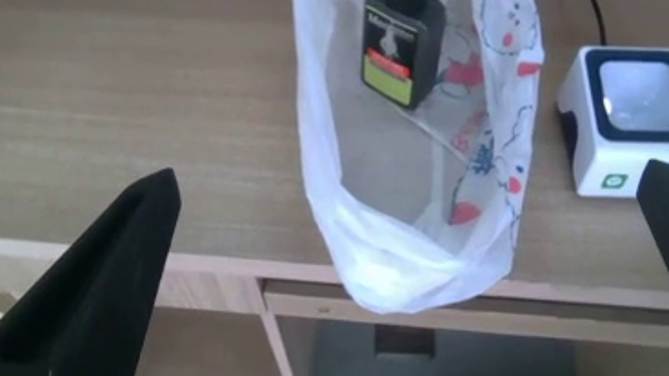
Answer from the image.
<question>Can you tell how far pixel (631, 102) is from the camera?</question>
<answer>Somewhere near 45.4 cm.</answer>
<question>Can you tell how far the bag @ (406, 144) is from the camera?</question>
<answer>Somewhere near 50.0 cm.</answer>
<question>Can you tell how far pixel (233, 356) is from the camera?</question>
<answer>Somewhere near 95.9 cm.</answer>
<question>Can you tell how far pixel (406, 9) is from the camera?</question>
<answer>Somewhere near 45.2 cm.</answer>
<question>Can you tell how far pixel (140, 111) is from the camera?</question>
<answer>Somewhere near 52.4 cm.</answer>
